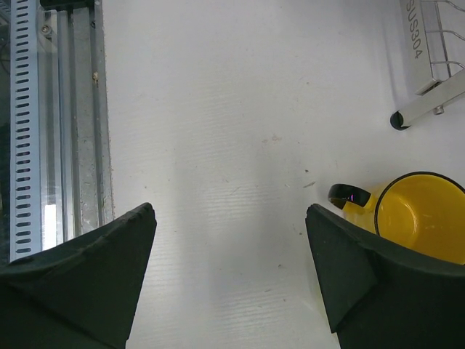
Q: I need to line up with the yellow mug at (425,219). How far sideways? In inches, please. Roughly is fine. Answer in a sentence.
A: Seen from the wrist camera, the yellow mug at (425,219) is offset from the fingertips by 8 inches right.
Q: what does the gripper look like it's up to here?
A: It looks like it's moving around near a mug by a rack, maybe to pick the mug up or place it.
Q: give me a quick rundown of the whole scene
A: Two dark gripper fingers reach over a mostly empty pale surface, with a yellow mug with a dark rim and handle at the lower right. Part of a metal wire rack sits in the upper right corner. A metal frame with a slotted strip runs along the left side.
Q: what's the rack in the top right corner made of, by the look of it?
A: It looks like metal, probably stainless steel given the SUS304 marking.
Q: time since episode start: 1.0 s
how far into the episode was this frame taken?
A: It was taken 1.0 s after the episode started.
